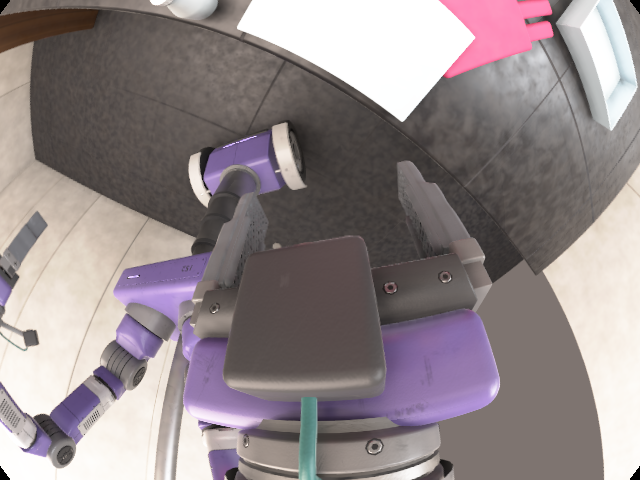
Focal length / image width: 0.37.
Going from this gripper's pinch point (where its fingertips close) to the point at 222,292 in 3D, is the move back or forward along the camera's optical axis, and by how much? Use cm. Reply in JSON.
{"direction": "back", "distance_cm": 7.3}

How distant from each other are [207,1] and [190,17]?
0.116 feet

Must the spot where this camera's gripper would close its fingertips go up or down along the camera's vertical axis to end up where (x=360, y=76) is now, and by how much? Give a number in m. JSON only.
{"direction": "up", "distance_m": 0.225}

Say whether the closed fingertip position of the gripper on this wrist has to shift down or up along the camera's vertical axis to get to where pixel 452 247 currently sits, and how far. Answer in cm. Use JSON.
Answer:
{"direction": "down", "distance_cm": 3.4}

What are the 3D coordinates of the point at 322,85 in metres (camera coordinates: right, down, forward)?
(0.013, -0.781, 1.018)

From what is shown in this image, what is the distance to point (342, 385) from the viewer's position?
0.03m

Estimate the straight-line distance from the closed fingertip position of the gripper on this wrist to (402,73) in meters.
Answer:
0.30

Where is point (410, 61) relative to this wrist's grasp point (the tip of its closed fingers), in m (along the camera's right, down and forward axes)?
(0.138, -0.251, 0.124)

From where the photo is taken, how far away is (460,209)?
156.8 centimetres

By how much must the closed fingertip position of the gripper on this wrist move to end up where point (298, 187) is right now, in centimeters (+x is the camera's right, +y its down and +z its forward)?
(-10.8, -22.0, 95.6)

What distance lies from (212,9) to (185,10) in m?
0.06

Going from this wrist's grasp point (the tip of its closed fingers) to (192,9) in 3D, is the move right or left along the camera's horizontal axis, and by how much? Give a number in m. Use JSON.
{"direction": "left", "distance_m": 0.185}

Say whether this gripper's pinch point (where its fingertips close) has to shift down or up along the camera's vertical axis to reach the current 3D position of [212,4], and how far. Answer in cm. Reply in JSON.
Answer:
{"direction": "up", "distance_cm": 33.1}

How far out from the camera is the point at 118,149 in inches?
45.06

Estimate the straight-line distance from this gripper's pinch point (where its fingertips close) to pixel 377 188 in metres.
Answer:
1.39

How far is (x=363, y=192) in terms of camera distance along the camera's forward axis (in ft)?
4.88

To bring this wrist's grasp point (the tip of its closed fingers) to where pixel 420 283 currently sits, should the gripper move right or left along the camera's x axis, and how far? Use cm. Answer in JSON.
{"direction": "right", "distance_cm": 2.5}

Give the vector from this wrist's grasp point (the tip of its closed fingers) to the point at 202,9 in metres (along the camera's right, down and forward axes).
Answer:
(-0.178, -0.307, 0.040)

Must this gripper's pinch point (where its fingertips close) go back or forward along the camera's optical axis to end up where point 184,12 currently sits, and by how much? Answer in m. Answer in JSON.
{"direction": "forward", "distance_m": 0.025}

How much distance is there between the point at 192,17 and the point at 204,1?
35 mm
